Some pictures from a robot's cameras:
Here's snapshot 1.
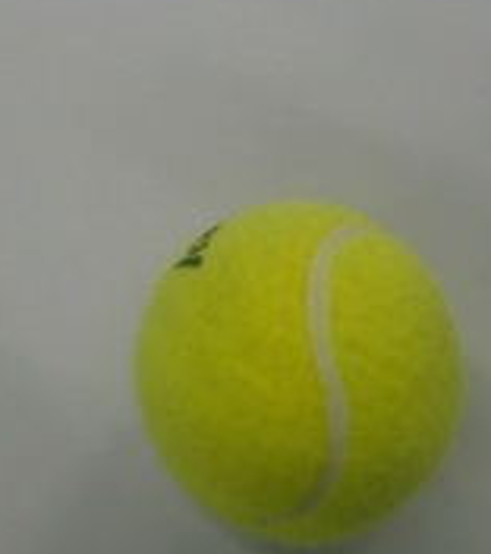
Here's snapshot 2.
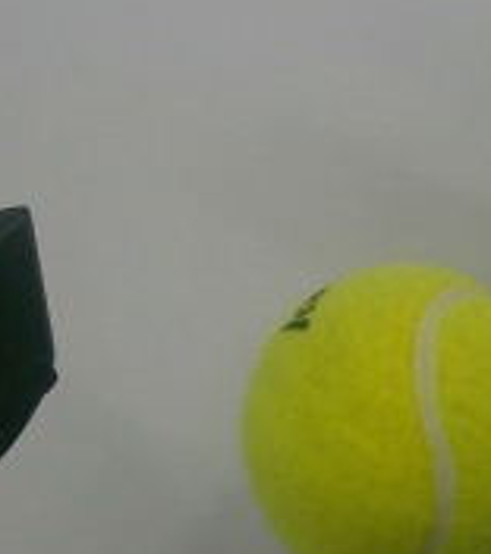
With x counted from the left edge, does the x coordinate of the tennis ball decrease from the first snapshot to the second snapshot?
No

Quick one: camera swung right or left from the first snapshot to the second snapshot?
Left

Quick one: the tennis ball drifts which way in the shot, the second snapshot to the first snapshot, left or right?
Left

